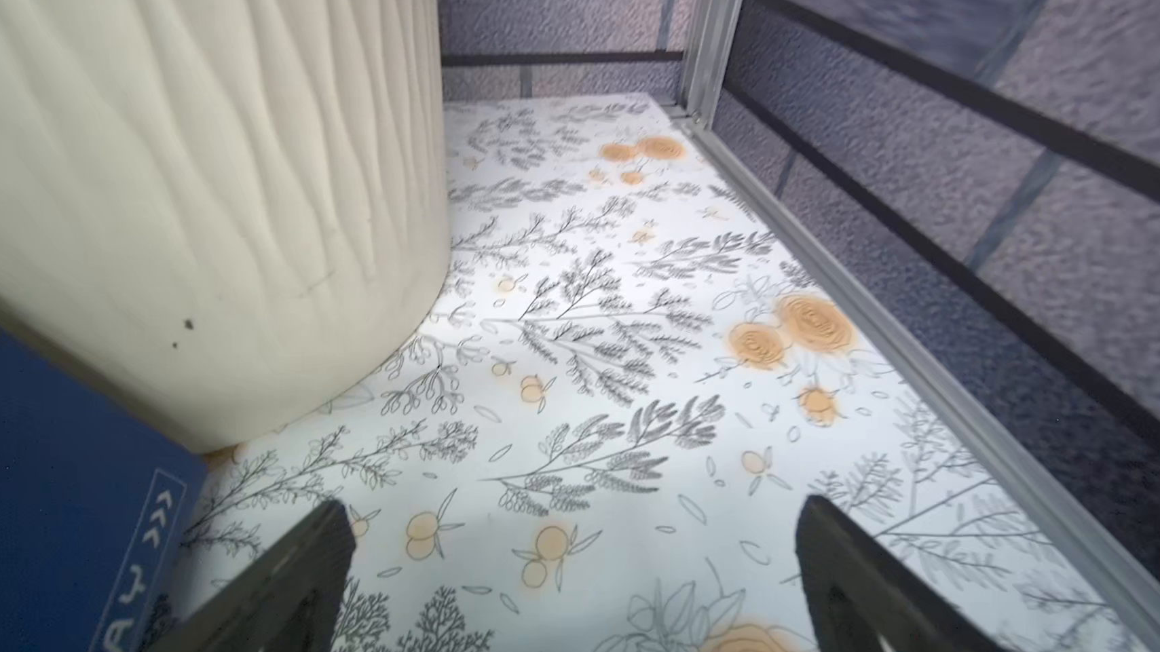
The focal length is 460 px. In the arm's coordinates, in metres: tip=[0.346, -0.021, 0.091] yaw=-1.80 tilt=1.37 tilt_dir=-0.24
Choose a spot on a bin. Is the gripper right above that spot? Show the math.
Bin: pixel (157, 100)
Spot straight below the gripper: (560, 647)
Gap right in the image ≈ -0.101 m
Gap up in the image ≈ 0.064 m
Image right, in the arm's axes = (cos(yaw), sin(yaw)) = (cos(-1.80), sin(-1.80)) = (-0.227, -0.974)
Image up, in the arm's axes = (-sin(yaw), cos(yaw)) = (0.974, -0.227)
Move = gap right · image right + gap up · image up = -0.101 · (-0.227, -0.974) + 0.064 · (0.974, -0.227) = (0.085, 0.084) m
Target = tip + move = (0.346, -0.021) + (0.085, 0.084) = (0.431, 0.063) m
Length of the move = √(0.085² + 0.084²) = 0.120 m
Lined up (within 0.02 m)? 0.120 ≥ 0.02, so no
